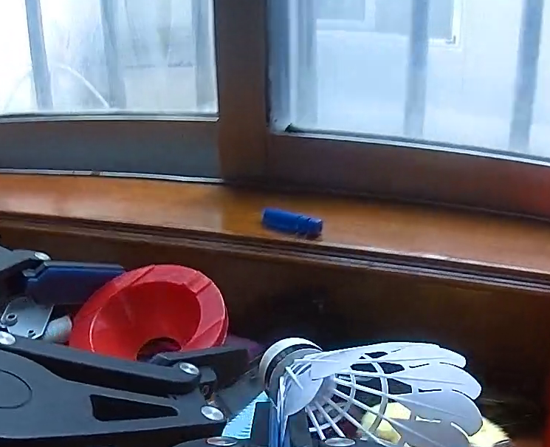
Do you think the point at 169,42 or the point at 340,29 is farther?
the point at 169,42

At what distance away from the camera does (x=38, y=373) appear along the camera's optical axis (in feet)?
0.42

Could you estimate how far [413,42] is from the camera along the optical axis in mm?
541

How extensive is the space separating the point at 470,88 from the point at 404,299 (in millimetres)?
285

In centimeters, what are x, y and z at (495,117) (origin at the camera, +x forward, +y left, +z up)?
(55.0, -23.4, 11.7)

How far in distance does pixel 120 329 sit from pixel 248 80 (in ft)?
0.94

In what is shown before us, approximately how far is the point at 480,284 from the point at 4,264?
11.57 inches

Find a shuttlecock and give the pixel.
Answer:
[370,384]

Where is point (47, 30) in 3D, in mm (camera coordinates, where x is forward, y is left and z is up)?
(640, 291, 255)

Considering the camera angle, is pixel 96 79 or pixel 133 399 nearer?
pixel 133 399

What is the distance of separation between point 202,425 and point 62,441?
0.04m

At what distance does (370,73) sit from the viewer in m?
0.57

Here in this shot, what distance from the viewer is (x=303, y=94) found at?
536 millimetres

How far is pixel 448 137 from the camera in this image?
572 mm

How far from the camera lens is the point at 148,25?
1.990ft

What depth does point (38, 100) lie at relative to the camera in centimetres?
68.7

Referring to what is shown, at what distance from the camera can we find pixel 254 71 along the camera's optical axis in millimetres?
443
